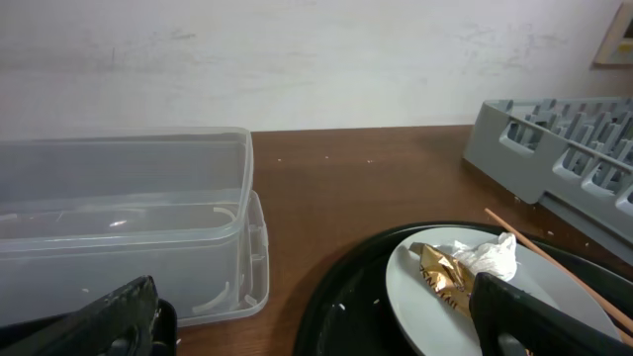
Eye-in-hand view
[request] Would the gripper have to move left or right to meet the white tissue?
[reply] It's right for the white tissue.
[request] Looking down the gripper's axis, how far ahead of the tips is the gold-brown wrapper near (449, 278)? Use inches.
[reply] Close to 6.3 inches.
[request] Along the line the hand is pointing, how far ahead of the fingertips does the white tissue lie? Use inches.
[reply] Approximately 6.6 inches.
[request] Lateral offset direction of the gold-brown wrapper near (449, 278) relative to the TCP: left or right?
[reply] right
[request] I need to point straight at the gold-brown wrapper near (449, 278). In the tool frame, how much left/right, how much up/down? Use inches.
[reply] Move the gripper 5.0 inches to the right and 5.8 inches down.
